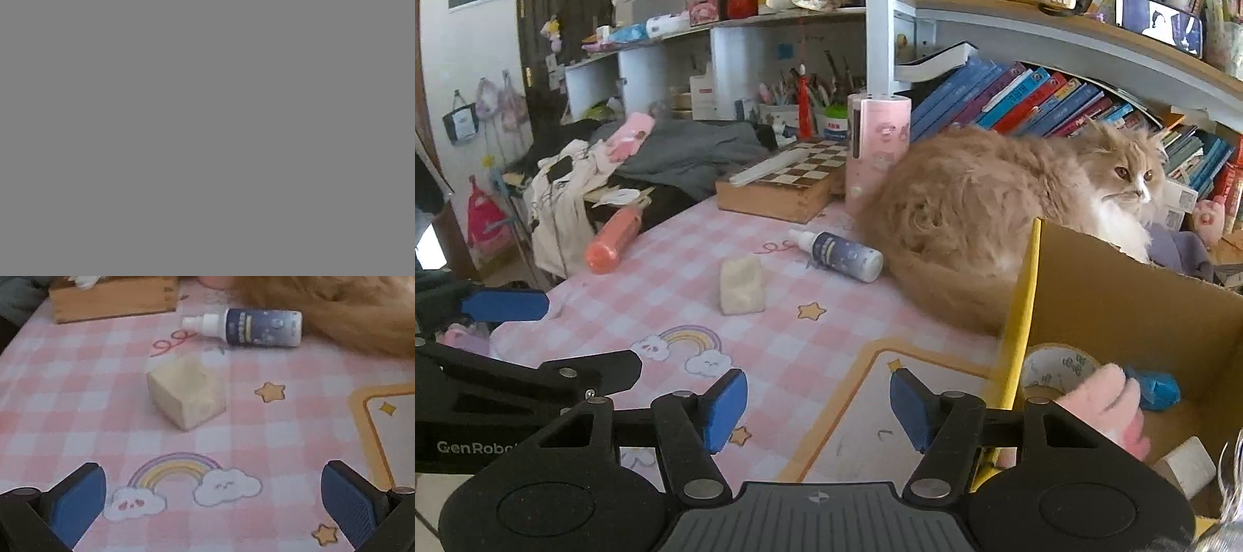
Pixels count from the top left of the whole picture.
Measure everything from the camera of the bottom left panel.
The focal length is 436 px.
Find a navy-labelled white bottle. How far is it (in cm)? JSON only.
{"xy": [247, 326], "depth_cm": 39.7}
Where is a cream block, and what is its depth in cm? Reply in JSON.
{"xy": [187, 392], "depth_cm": 31.7}
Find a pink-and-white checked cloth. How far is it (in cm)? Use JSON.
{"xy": [74, 382], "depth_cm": 38.8}
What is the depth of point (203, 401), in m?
0.320
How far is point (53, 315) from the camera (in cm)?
50.9
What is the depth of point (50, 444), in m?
0.322
